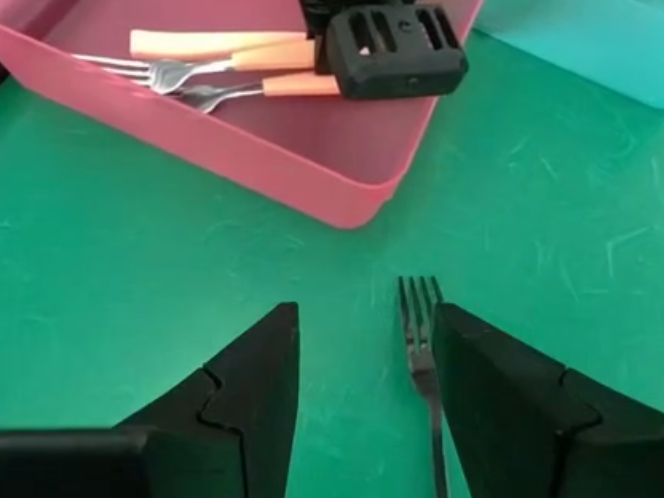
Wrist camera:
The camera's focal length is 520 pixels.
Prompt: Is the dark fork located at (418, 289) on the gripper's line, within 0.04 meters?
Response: No

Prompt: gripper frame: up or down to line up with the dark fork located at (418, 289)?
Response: Down

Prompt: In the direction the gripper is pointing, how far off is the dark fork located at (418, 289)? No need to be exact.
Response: ~16 centimeters

